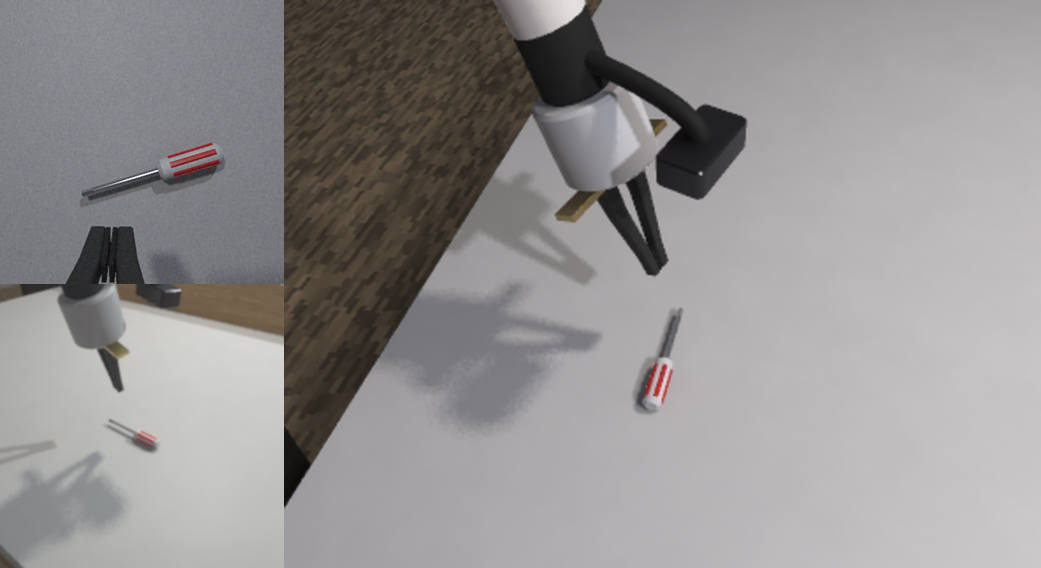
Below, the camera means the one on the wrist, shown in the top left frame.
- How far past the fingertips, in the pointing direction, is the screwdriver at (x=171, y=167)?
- Around 7.6 cm forward.
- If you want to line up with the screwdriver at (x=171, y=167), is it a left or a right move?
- Pretty sure it's right.
